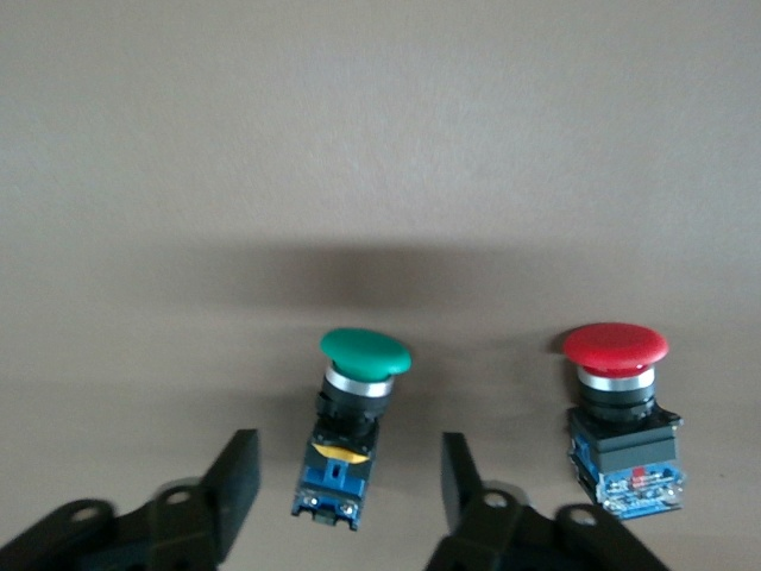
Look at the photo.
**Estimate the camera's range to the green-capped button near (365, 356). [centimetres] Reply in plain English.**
Looks like 19.2 centimeters.

